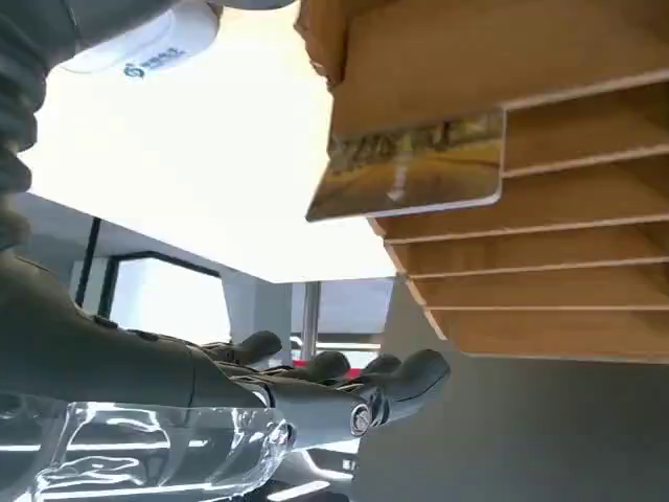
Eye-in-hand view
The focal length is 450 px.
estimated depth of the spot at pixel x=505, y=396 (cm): 30.5
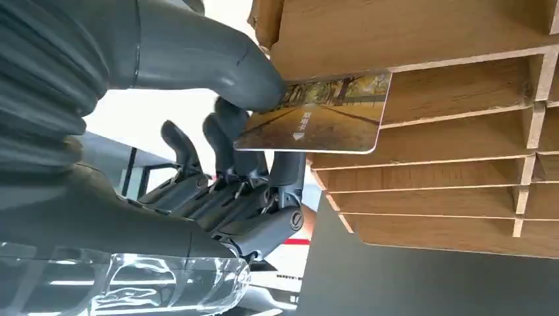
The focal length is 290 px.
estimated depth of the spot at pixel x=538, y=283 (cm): 23.2
